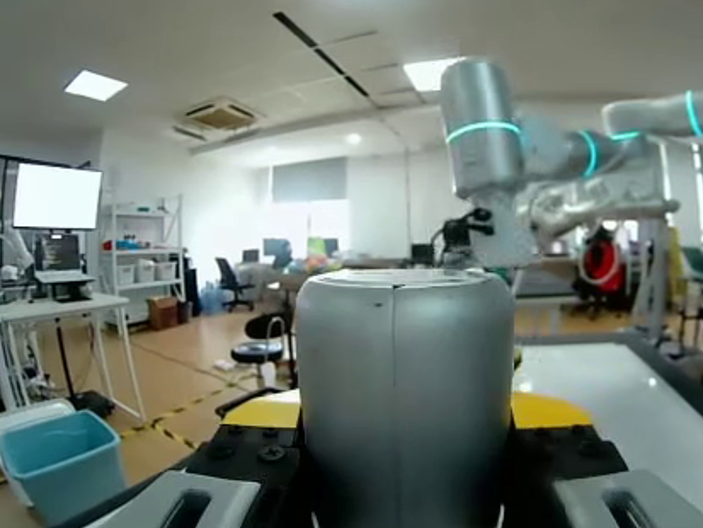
(1) What's the depth to the point at column 477, row 24? Reply in plain English.
Solution: The z-distance from the camera to the point at column 477, row 24 is 2.16 meters.
(2) How far from the point at column 252, row 263 is the point at column 601, row 305? Reply in plain English.
Solution: The distance from the point at column 601, row 305 to the point at column 252, row 263 is 4.99 meters.
(3) Of the two, the point at column 489, row 133 and the point at column 601, row 305, which one is farther back? Reply in plain English.
Solution: Given the point at column 489, row 133 and the point at column 601, row 305, the farther one from the lens is the point at column 601, row 305.
(4) Which is closest to the camera between the point at column 252, row 263 and the point at column 422, row 346? Reply in plain English.
Solution: Of the point at column 252, row 263 and the point at column 422, row 346, the shallower in depth is the point at column 422, row 346.
(5) Let me know whether the point at column 397, row 241 is farther from the camera than 6.6 meters. Return a boolean.
Solution: False
(6) how far is it the point at column 237, row 329 to the point at column 397, row 241
Reply in plain English.
Solution: The straight-line distance between the point at column 237, row 329 and the point at column 397, row 241 is 2.47 meters.
